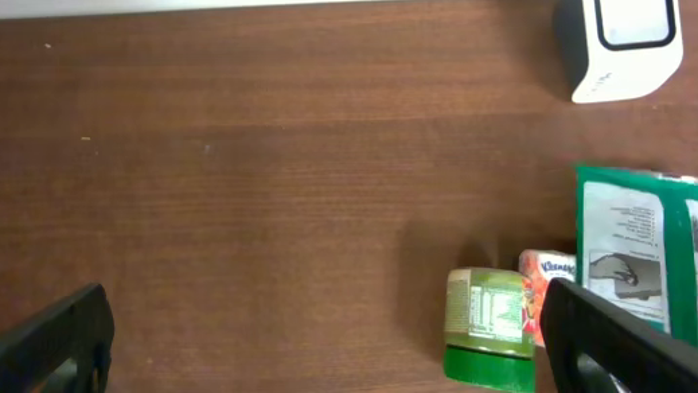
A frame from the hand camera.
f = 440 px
Question: How far must you still advance to be level with the green-lidded jar @ <487, 338>?
a) 0.677 meters
b) 0.154 meters
c) 0.413 meters
d) 0.252 meters
Answer: b

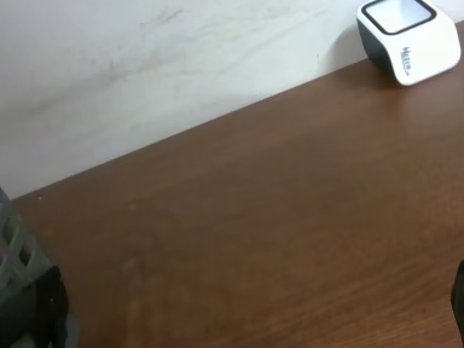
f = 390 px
Question: How far must you still advance to be level with the white barcode scanner @ <410, 38>?
a) 0.874 meters
b) 0.412 meters
Answer: b

